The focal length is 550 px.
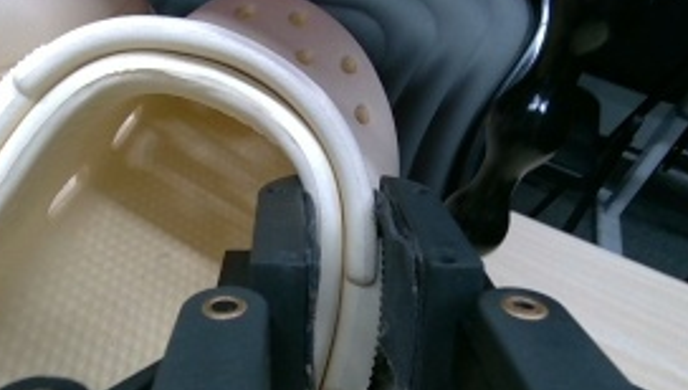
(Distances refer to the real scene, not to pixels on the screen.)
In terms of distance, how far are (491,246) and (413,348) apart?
4.5 cm

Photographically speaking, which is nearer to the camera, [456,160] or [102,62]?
[102,62]

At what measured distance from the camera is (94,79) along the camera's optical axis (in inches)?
4.43

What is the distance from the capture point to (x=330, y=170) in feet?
0.370

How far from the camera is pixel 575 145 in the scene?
116.6 centimetres

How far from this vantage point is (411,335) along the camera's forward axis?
8.2 cm

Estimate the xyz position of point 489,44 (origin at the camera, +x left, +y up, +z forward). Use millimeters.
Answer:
(-74, 77, 288)

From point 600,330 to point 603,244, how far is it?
1.280 m

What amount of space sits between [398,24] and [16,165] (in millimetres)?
227

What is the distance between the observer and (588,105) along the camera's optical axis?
1325 mm

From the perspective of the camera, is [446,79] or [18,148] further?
[446,79]

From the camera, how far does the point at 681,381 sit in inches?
16.31

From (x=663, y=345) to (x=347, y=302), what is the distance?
0.424 m

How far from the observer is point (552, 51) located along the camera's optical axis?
11.2 cm

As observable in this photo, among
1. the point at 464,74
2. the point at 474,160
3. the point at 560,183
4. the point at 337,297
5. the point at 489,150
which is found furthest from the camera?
the point at 560,183

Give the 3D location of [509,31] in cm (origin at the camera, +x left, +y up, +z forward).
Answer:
(-8.4, 8.4, 29.0)

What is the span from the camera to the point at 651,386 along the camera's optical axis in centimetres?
40.1

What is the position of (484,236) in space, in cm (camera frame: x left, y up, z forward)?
(-2.9, -0.9, 11.9)

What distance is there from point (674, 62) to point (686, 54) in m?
0.027

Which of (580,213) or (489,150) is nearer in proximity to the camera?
(489,150)

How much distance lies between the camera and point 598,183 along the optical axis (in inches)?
45.03

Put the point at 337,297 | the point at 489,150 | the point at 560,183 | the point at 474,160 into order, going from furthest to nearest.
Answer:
the point at 560,183 → the point at 474,160 → the point at 489,150 → the point at 337,297
